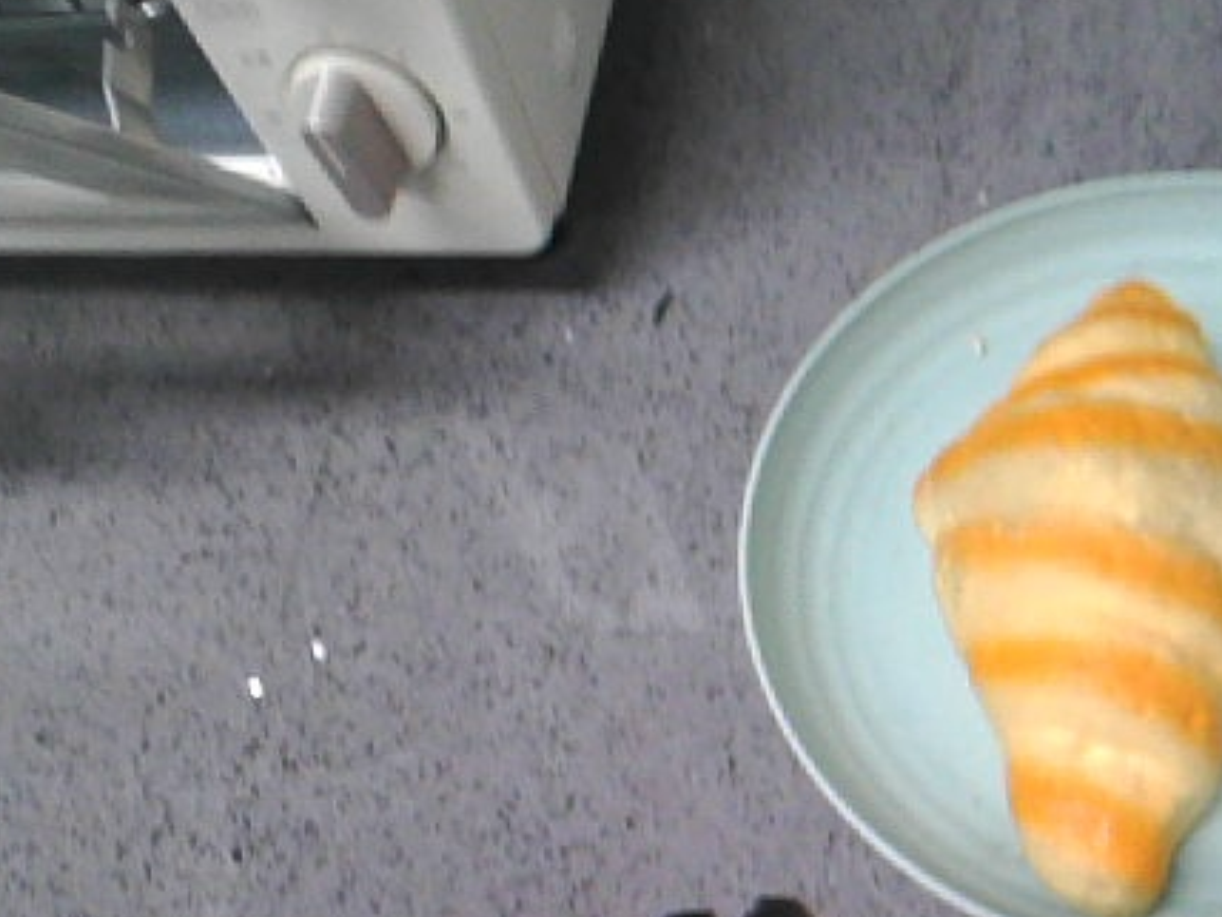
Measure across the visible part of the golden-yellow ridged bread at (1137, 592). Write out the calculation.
Physical span ≈ 11.3 cm
Endpoints: (1051, 338), (1210, 804)
Span in the image = sqrt((1210 - 1051)^2 + (804 - 338)^2) = 492 px
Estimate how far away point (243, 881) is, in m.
0.334
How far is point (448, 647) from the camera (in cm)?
35.3
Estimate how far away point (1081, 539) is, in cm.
28.4
